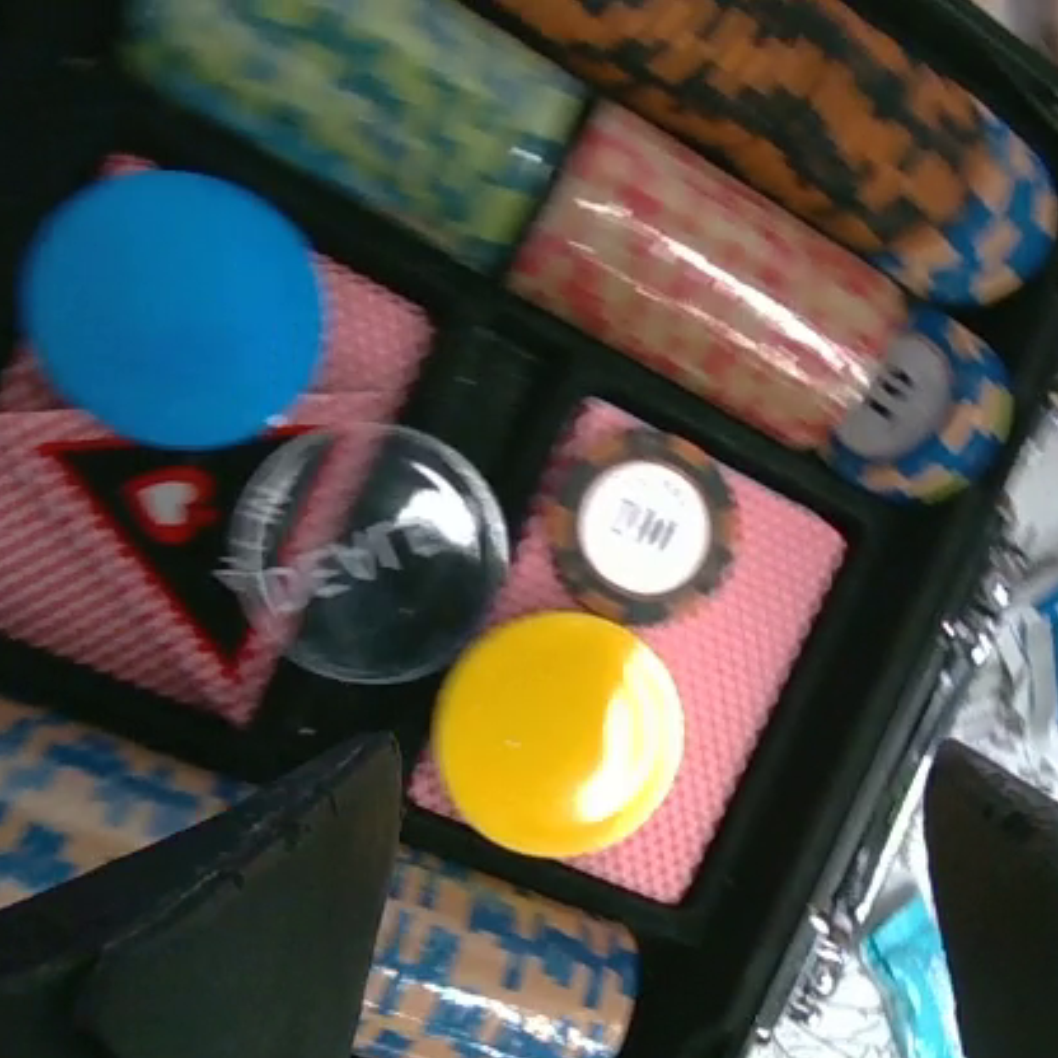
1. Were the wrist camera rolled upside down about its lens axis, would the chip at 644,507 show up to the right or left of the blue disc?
left
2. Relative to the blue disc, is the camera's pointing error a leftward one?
no
